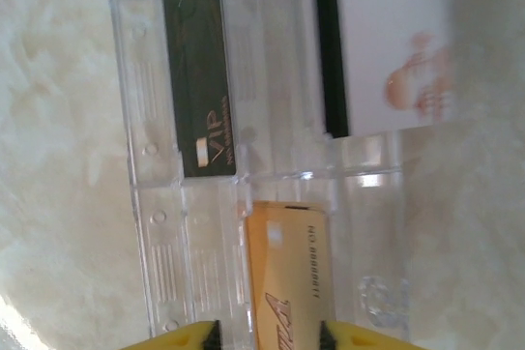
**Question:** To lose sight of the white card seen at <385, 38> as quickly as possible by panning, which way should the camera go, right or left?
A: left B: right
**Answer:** A

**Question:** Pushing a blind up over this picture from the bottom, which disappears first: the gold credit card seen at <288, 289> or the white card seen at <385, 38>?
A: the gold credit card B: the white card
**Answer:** A

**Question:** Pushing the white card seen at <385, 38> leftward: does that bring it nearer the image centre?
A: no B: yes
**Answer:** B

